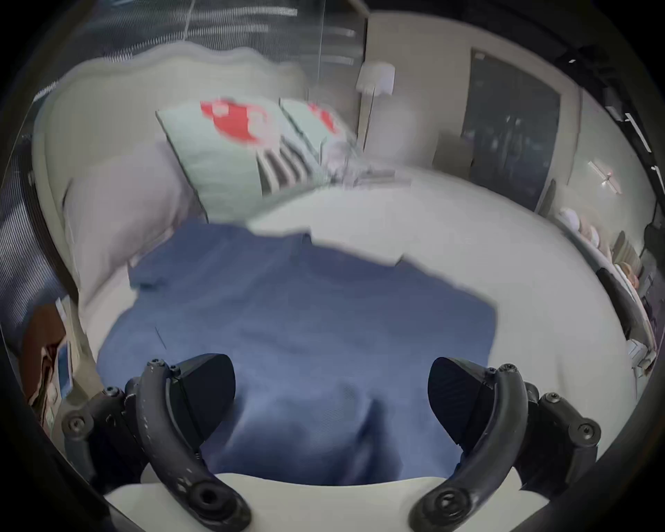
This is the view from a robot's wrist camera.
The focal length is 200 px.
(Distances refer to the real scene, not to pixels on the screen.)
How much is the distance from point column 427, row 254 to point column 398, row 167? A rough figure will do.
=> 32 inches
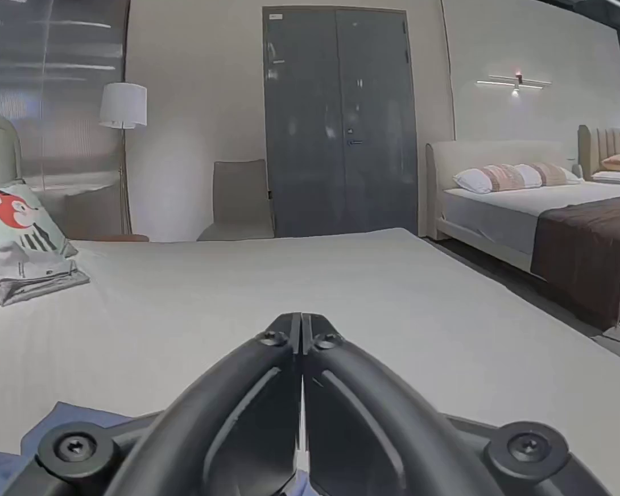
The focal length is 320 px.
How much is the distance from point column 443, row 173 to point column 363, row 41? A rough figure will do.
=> 58 inches
